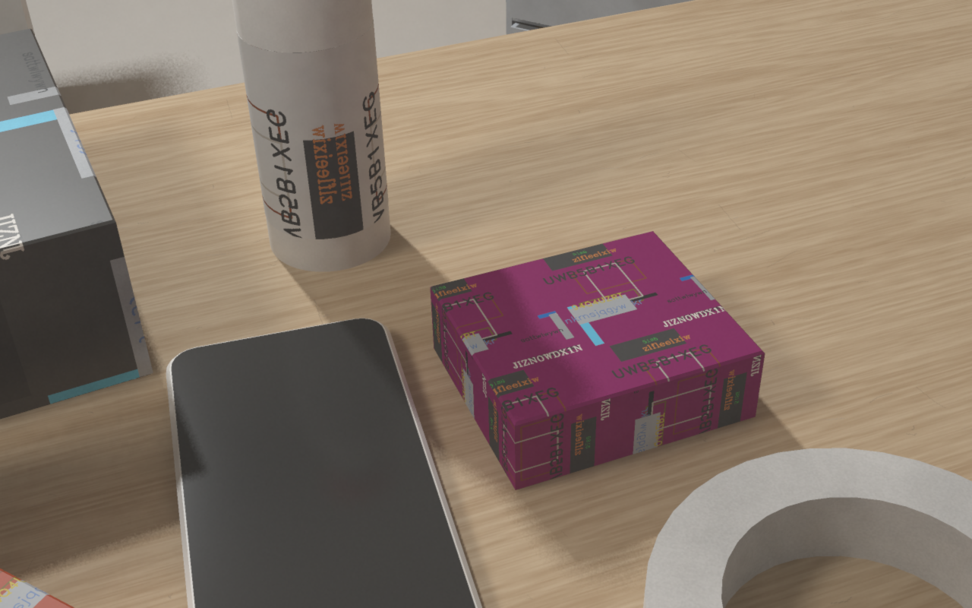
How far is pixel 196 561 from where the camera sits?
1.117 feet

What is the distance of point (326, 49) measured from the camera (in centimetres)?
41.0

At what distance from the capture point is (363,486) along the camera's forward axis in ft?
1.188

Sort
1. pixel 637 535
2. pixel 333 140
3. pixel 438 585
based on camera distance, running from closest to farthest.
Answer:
pixel 438 585, pixel 637 535, pixel 333 140

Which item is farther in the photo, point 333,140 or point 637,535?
point 333,140

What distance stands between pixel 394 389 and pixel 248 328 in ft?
0.233

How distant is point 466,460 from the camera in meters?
0.381

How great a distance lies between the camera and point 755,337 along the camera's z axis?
426mm

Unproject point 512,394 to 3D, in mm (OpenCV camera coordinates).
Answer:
(8, 27, 363)

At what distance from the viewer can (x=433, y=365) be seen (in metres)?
0.418

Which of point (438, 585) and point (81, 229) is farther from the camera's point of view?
point (81, 229)

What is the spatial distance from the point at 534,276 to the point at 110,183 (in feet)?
0.690

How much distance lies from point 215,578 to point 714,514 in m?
0.138

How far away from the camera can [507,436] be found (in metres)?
0.363

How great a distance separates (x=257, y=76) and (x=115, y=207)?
11.7cm

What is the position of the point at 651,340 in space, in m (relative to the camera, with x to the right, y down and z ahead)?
(0.052, 0.011, 0.382)

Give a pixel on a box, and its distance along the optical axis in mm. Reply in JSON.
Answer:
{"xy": [592, 356], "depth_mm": 376}

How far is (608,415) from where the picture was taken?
0.366m
